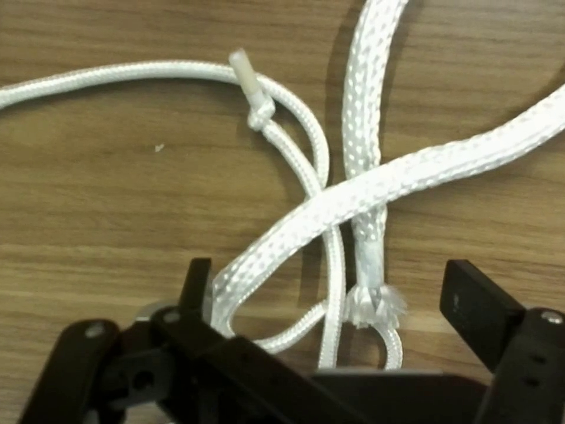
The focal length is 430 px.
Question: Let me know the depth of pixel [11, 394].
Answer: 201 millimeters.

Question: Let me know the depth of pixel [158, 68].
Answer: 160 millimeters.

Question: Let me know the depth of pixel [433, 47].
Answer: 173 millimeters.

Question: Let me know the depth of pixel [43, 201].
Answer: 176 millimeters.

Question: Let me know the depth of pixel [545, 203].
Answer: 197 millimeters.

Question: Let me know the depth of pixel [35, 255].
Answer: 183 millimeters.

